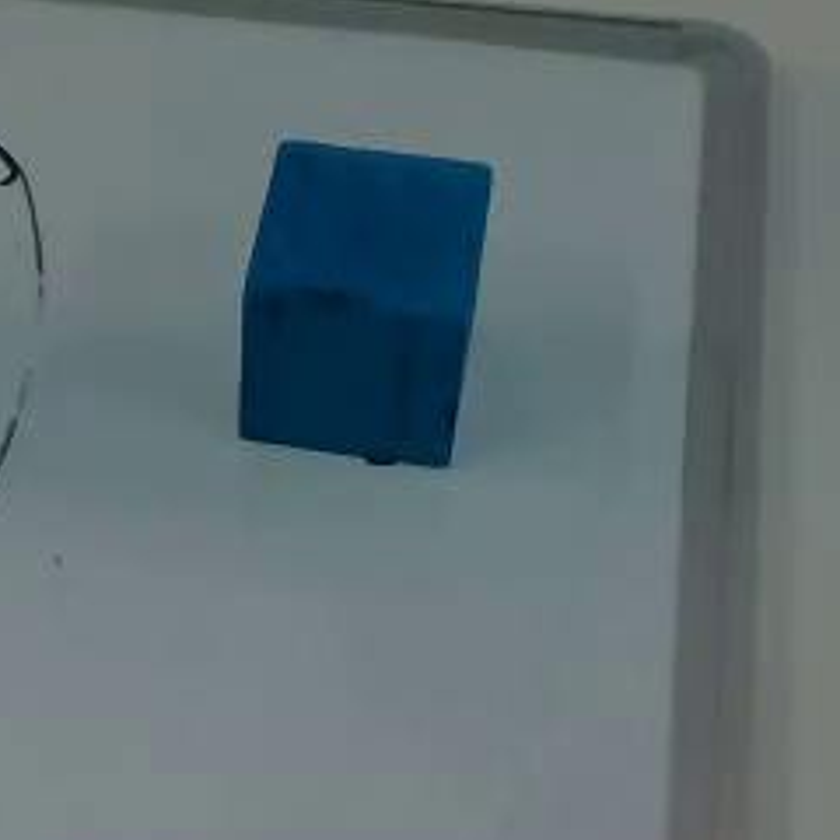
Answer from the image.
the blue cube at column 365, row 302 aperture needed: 5.0 cm.
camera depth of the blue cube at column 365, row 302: 45.5 cm.
